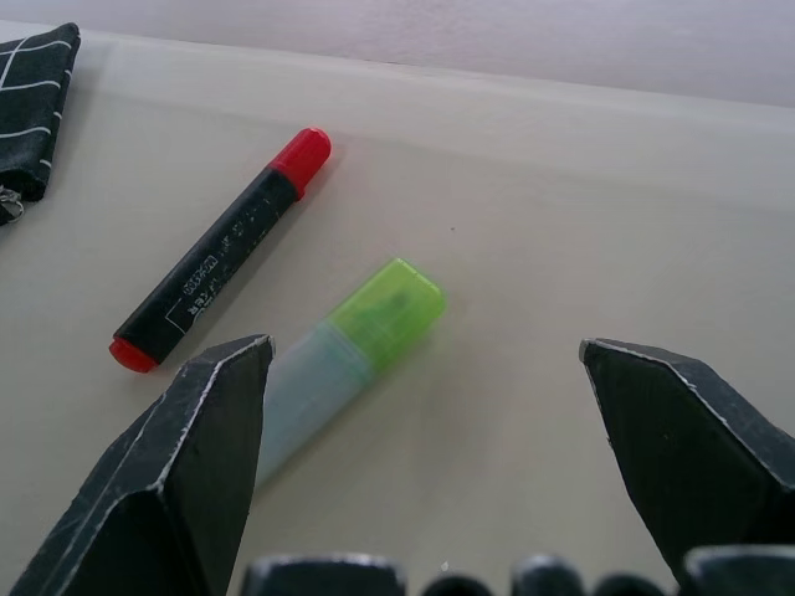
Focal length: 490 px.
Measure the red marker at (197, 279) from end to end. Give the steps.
Real size ~ 12.1 cm
Endpoints: (122, 364), (327, 136)
Apparent size = sqrt((327 - 122)**2 + (364 - 136)**2) = 307 px
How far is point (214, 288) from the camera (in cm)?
18.3
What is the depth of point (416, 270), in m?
0.180
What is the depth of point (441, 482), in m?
0.139
